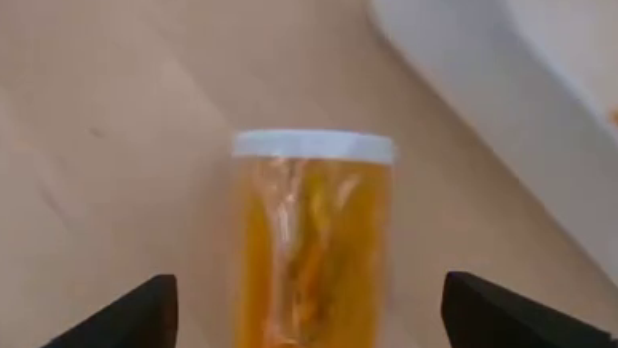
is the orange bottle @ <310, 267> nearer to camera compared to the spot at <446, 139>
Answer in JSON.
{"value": true}
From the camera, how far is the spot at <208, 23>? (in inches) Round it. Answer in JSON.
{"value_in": 7}
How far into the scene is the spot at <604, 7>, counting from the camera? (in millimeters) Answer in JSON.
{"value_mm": 196}
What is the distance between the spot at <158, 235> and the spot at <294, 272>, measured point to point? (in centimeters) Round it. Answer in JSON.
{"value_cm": 5}
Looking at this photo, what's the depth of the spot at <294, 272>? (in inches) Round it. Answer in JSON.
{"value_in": 5}
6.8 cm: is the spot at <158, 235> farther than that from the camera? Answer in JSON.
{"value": true}
